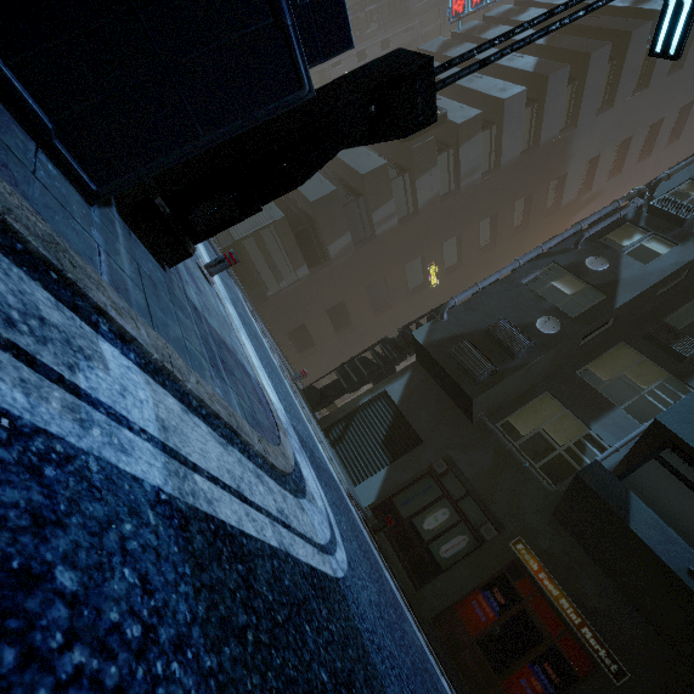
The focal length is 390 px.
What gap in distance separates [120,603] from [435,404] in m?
11.9

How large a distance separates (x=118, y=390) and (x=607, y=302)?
1296cm

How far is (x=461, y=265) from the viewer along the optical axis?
2826 cm

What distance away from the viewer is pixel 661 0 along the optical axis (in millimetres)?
23403

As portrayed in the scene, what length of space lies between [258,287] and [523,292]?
45.1 ft

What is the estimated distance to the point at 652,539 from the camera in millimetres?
6488

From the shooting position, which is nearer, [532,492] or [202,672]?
[202,672]

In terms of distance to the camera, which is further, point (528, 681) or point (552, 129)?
point (552, 129)

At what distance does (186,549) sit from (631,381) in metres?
13.4

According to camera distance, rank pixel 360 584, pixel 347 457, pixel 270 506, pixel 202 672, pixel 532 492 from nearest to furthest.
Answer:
pixel 202 672
pixel 270 506
pixel 360 584
pixel 532 492
pixel 347 457

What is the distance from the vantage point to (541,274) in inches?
497

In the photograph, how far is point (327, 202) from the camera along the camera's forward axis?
19904mm

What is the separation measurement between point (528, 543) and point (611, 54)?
29013mm

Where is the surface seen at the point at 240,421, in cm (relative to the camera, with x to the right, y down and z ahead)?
(-80, 56, 292)

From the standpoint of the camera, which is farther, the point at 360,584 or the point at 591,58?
the point at 591,58

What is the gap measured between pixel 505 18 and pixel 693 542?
114 feet

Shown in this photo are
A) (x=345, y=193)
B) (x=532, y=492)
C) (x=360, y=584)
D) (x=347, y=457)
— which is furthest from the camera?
(x=345, y=193)

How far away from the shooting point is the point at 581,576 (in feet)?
28.8

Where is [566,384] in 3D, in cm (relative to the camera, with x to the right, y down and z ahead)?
(662, 113, 1159)

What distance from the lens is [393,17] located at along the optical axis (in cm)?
4410

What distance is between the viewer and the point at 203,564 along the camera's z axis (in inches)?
52.9

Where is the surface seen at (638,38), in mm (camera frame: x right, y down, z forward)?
(16903, -17870, 22410)

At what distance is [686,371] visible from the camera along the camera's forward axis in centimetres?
1094
